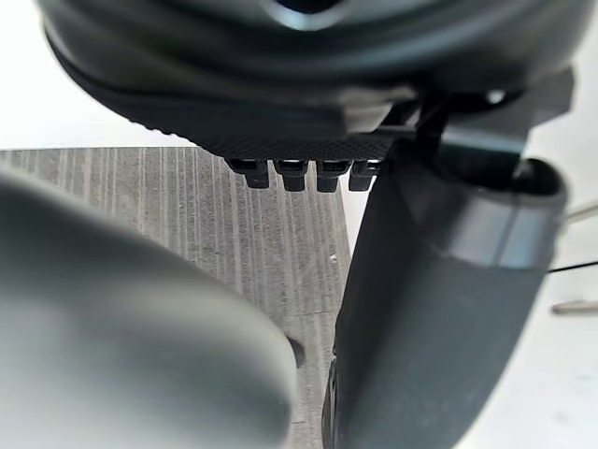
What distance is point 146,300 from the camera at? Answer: Point 146,300 sits about 107 millimetres away.
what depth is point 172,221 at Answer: Depth: 632 millimetres.
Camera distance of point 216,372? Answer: The camera is 98 millimetres from point 216,372.
